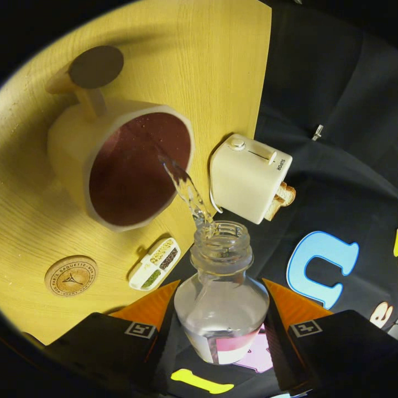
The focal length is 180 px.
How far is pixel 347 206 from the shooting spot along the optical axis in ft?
2.05

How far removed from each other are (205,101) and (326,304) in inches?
31.02

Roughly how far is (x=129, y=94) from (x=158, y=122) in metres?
0.12

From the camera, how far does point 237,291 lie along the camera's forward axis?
0.09m

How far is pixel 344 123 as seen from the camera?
0.65 m

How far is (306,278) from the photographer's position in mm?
493

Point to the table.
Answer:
(32, 232)

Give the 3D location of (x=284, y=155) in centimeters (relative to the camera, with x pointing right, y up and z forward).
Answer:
(18.4, 11.3, 35.5)

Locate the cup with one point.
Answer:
(117,166)

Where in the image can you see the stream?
[184,188]

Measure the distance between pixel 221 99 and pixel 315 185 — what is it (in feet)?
2.13

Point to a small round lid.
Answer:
(96, 66)

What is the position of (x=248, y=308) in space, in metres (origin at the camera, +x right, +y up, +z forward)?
(0.026, -0.072, 0.083)

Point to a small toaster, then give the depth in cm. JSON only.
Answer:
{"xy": [247, 177], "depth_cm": 35.0}

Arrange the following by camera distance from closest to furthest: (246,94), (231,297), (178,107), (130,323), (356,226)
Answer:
(130,323) < (231,297) < (178,107) < (246,94) < (356,226)

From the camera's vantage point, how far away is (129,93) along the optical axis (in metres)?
0.16

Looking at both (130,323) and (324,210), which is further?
(324,210)

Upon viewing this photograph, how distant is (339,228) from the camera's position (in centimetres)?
57.5

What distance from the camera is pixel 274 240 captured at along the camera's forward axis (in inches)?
23.08

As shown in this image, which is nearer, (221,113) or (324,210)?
(221,113)

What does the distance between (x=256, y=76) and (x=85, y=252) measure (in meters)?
0.57

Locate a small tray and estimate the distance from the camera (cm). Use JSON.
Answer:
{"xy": [155, 264], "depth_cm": 36.4}

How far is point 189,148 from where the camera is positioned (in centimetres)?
11.6
